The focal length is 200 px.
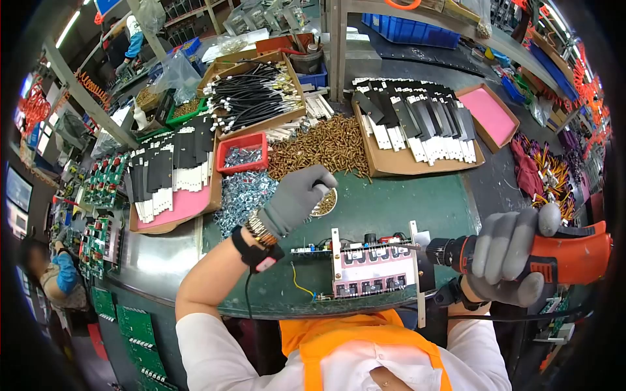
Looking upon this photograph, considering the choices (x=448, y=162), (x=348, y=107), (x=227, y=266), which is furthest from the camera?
(x=348, y=107)

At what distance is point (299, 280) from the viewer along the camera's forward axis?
43.6cm

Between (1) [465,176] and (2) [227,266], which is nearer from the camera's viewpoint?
(2) [227,266]

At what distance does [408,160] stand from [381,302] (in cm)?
39.5

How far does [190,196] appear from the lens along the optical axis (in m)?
0.514

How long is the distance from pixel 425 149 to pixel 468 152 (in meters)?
0.189

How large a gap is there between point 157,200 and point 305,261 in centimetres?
51.5

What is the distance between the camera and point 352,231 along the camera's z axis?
47.7cm

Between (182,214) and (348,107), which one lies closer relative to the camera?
(182,214)

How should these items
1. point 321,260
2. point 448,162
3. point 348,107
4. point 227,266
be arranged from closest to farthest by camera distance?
point 227,266 < point 321,260 < point 448,162 < point 348,107

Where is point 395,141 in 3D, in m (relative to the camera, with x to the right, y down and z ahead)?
(0.245, -0.140, 0.548)

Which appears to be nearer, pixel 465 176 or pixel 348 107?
pixel 465 176

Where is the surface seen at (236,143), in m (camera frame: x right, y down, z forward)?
(-0.225, -0.133, 0.553)

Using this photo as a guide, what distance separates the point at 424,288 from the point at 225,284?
35.3 centimetres

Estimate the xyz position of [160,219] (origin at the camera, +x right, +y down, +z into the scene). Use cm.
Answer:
(-49.5, 9.9, 50.6)

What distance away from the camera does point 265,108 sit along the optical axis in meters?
0.536

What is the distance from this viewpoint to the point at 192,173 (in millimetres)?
530

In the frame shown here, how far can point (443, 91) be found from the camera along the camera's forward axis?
0.569 meters

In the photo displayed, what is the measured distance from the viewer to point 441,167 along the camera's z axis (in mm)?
517

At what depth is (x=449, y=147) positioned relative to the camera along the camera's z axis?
523 millimetres

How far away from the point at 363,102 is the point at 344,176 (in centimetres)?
24.6

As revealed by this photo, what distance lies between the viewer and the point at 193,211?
0.497 m

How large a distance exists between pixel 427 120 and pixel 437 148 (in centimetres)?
9.2
